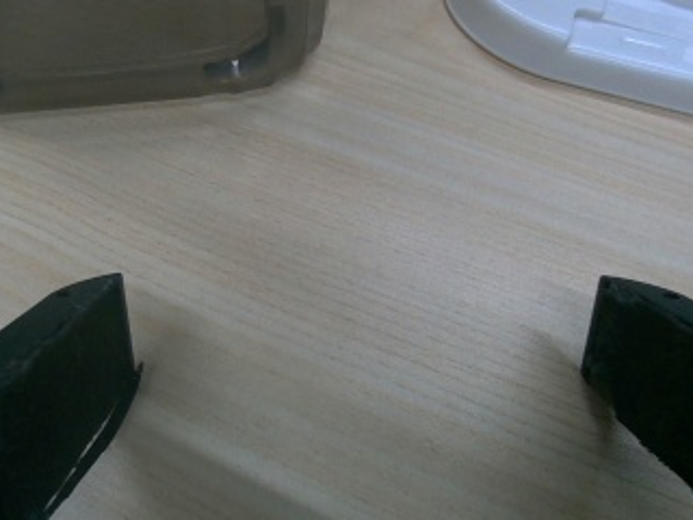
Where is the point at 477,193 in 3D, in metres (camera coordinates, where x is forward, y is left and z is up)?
(0.120, -0.033, 0.017)

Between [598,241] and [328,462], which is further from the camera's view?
[598,241]

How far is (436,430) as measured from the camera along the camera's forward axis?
0.094 m

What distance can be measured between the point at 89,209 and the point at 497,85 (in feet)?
0.382

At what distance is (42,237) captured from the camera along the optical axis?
10.8 cm

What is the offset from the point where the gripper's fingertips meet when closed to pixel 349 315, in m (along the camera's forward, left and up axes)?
(-0.009, 0.001, -0.006)

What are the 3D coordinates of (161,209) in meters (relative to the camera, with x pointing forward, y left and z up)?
(0.114, 0.046, 0.013)

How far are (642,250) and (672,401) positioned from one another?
0.054 meters

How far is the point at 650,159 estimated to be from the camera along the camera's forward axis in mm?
129

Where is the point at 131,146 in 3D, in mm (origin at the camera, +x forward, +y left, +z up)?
(122, 58, 30)

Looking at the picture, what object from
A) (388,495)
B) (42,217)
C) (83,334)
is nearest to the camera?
(83,334)

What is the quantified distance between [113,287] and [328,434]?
4.9cm

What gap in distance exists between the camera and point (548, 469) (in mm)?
92

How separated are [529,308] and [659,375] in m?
0.035

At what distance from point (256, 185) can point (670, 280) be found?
10.0 centimetres

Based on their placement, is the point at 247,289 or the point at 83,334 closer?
the point at 83,334

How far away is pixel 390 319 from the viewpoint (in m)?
0.104

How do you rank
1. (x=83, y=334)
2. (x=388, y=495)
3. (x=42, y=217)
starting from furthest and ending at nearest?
(x=42, y=217) > (x=388, y=495) > (x=83, y=334)

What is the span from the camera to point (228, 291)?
0.344ft

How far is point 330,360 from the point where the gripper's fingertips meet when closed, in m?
0.021

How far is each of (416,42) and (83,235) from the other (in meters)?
0.110

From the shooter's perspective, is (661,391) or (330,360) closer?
(661,391)

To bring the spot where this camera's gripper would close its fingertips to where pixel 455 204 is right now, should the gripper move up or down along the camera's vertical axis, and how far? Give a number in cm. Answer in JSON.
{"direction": "up", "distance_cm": 2.0}

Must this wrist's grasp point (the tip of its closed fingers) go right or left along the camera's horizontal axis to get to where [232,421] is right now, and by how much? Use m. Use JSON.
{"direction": "left", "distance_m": 0.024}

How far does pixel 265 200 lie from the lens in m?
0.116

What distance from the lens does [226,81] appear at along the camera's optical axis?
133mm

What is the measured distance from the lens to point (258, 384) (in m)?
0.096
